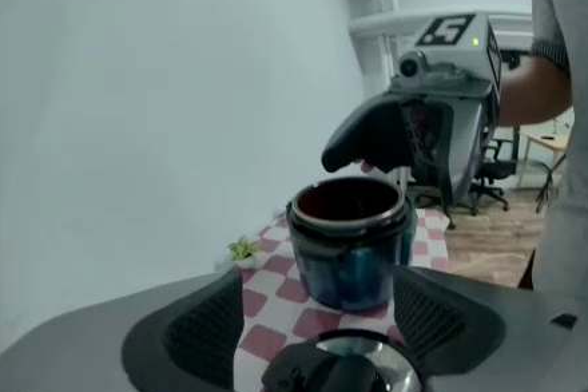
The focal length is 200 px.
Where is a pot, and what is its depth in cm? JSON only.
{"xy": [353, 242], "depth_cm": 28.3}
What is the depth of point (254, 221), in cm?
67.3
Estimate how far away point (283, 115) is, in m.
0.84
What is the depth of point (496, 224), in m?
1.49
